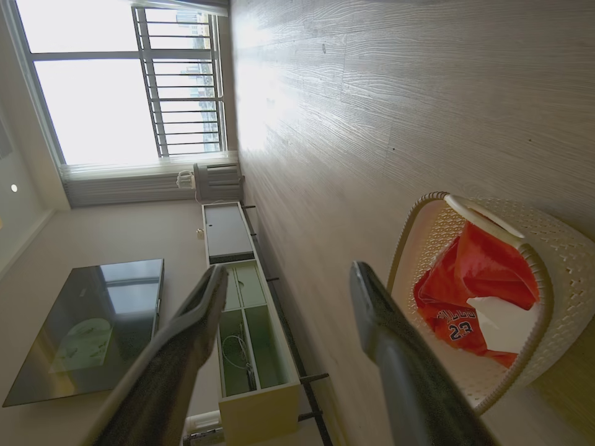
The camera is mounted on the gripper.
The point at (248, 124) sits 275.6 centimeters from the camera.
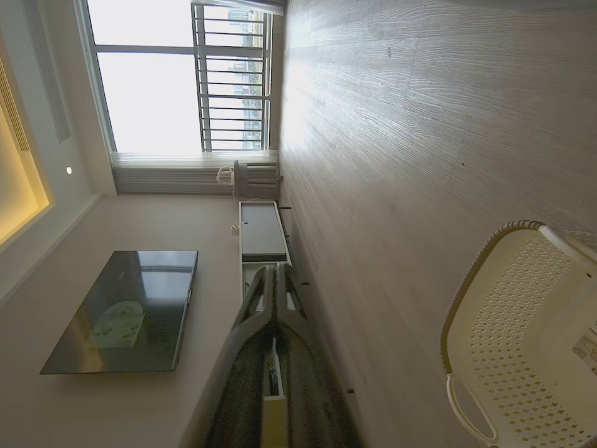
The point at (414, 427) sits 95.0 centimeters from the camera.
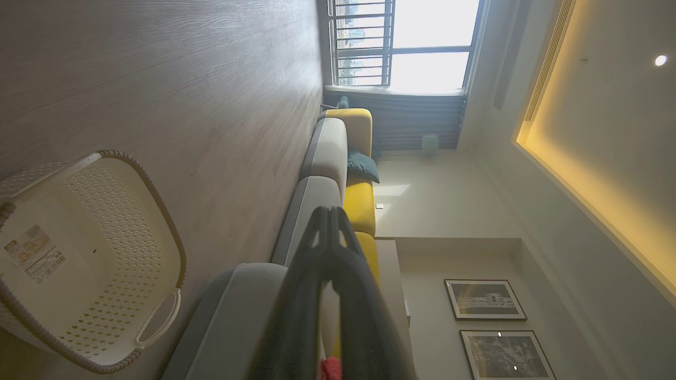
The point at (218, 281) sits 77.6 centimeters from the camera.
